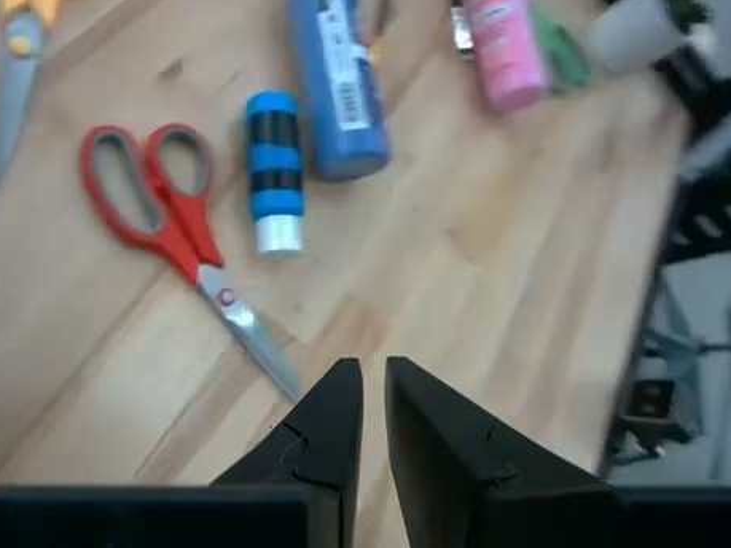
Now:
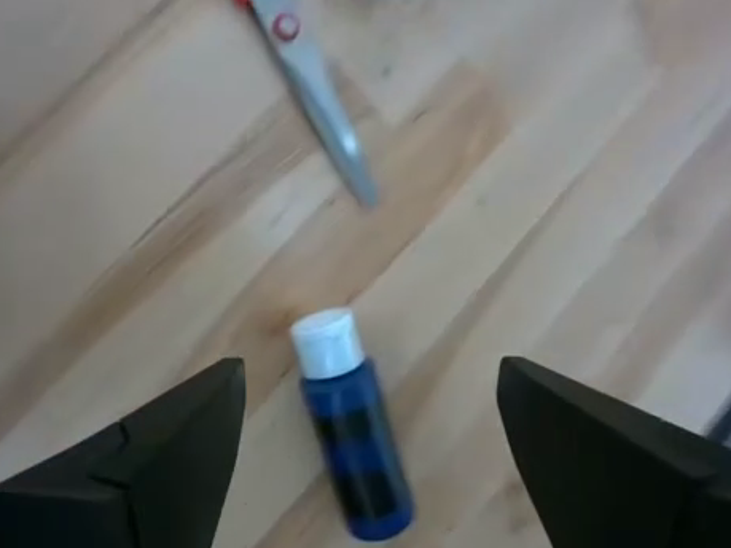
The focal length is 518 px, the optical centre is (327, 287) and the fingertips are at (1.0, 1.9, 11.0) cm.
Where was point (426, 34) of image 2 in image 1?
[319, 280]
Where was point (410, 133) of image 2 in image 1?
[321, 345]
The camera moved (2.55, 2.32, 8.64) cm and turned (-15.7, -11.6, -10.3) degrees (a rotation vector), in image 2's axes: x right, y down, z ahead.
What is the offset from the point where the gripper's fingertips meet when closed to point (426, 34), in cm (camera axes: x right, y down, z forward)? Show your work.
Match in image 1: (319, 280)
Lens distortion: small
Without the rotation = (319, 280) rotated by (15.7, 11.6, 10.3) degrees = (442, 141)
Shift in y = 141 - 34 = 107 px
Pixels from centre = 141 - 287 = -146 px
Depth = (focal length * move down - pixels from centre * move ahead) / shift = (518 * 2.32 - (-146) * 8.64) / 107 = (1201.76 - (-1261.44)) / 107 = 2463.2 / 107 = 23.0 cm
Right of the camera = (x - centre x) * depth / focal length = (426 - 327) * 23.0 / 518 = 4.4 cm
Down from the camera = (y - centre y) * depth / focal length = (34 - 287) * 23.0 / 518 = -11.2 cm
From the fingertips = (right, down, depth) - fingertips = (4.4, -11.2, 23.0) - (1.0, 1.9, 11.0) = (3.4, -13.1, 12.0) cm
Between the fingers? no
